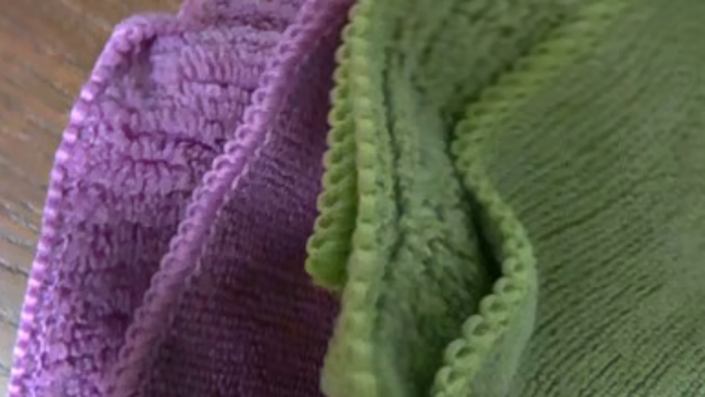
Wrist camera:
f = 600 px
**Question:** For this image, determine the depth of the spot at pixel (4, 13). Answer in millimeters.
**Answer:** Roughly 142 millimeters.

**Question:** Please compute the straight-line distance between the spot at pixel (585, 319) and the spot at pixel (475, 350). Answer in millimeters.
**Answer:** Looks like 32 millimeters.

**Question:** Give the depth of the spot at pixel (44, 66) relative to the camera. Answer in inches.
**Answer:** Roughly 5.7 inches from the viewpoint.

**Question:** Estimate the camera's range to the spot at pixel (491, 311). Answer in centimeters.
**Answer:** Somewhere near 7.5 centimeters.

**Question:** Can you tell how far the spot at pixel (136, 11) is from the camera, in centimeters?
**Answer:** It's 14.9 centimeters away.

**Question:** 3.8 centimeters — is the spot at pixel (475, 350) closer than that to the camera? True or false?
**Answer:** false

